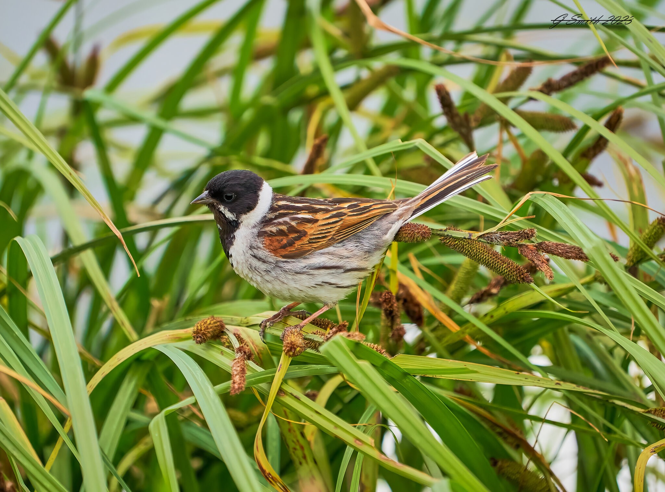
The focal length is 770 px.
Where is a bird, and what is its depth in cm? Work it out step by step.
Pixel: (316, 234)
Edges: (225, 250), (491, 176)
Apparent span = √((491 - 225)² + (250 - 176)²) = 276 px
Real span ≈ 12.3 cm
Distance = focal length · real span / apparent span = 770 · 12.3 / 276 = 34.3 cm
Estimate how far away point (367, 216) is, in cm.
33.9
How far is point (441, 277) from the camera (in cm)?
40.3
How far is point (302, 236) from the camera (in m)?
0.345
